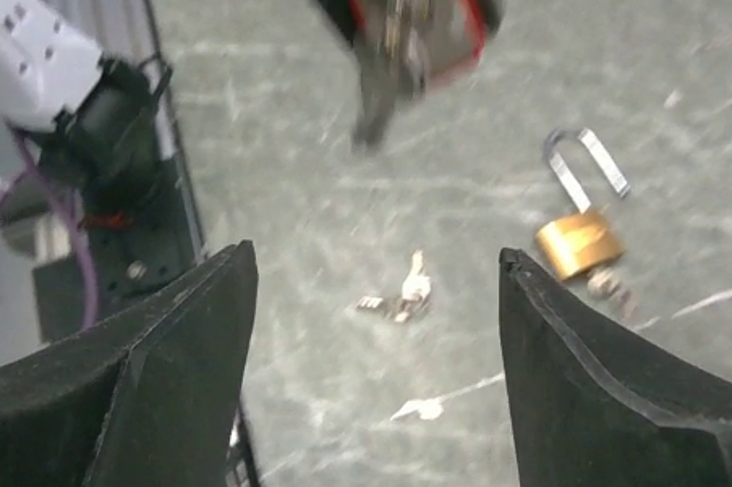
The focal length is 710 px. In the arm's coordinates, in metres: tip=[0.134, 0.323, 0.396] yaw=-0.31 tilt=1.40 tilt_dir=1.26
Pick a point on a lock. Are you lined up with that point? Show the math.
Lock: pixel (580, 241)
Spot straight below the gripper: (400, 486)
Gap right in the picture ≈ 0.143 m
Gap up in the picture ≈ 0.177 m
Picture right, in the arm's axes = (cos(yaw), sin(yaw)) = (cos(-0.31), sin(-0.31)) = (0.952, -0.305)
Picture up, in the arm's axes = (-sin(yaw), cos(yaw)) = (0.305, 0.952)
Move = gap right × picture right + gap up × picture up = 0.143 × (0.952, -0.305) + 0.177 × (0.305, 0.952) = (0.190, 0.125) m
Target = tip + move = (0.134, 0.323) + (0.190, 0.125) = (0.324, 0.448) m
Length of the move = √(0.190² + 0.125²) = 0.227 m
Lined up (within 0.02 m)? 0.227 ≥ 0.02, so no
